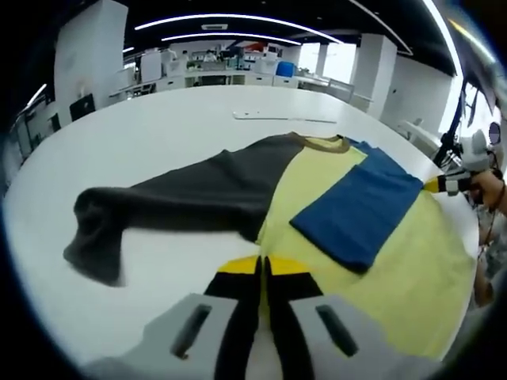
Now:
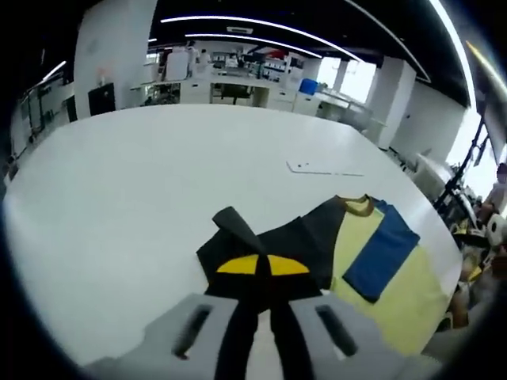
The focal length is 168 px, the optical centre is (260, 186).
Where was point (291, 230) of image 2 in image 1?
[211, 165]
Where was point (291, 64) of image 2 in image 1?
[268, 51]
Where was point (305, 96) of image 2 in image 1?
[283, 79]
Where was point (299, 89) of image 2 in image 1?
[275, 73]
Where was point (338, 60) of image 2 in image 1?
[318, 45]
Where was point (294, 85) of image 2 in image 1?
[270, 69]
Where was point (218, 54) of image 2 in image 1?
[196, 54]
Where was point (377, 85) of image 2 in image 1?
[358, 63]
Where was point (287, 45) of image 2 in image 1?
[264, 36]
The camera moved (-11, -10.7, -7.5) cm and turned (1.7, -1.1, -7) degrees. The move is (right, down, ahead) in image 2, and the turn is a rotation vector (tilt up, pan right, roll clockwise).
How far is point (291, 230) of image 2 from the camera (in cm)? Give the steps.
In image 1: (211, 165)
Lens distortion: small
With the camera's turn undone = (211, 165) rotated by (-1.7, 1.1, 7) degrees = (217, 165)
Parallax in x = 217 - 291 = -74 px
Pixels from centre = 217 - 260 = -43 px
Depth = (focal length × move right - pixels from centre × move ahead) / parallax = (168 × (-11) - (-43) × (-7.5)) / (-74) = (-1848 - 322.5) / (-74) = -2170.5 / (-74) = 29.3 cm
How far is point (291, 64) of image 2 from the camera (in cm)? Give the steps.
In image 1: (268, 51)
Lens distortion: too large to triangulate
Estimated depth ≈ 401.1 cm
